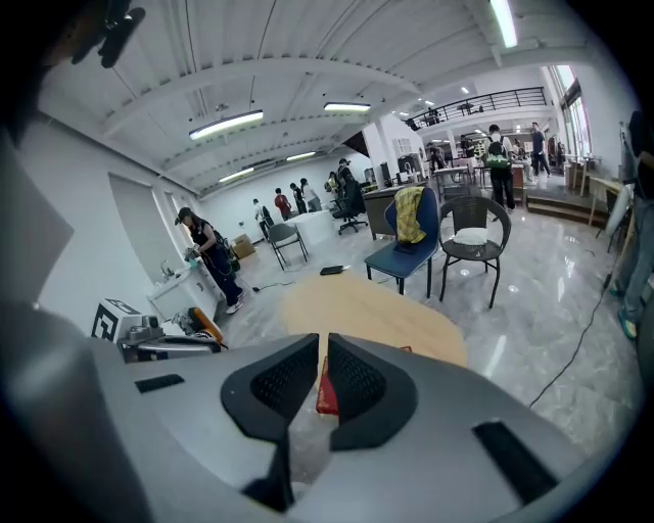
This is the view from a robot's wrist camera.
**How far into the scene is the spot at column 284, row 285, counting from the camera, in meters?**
2.06 m

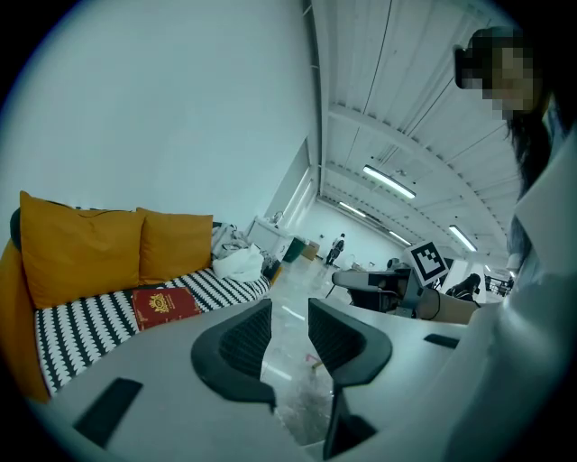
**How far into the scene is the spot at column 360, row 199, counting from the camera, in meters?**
4.62 m

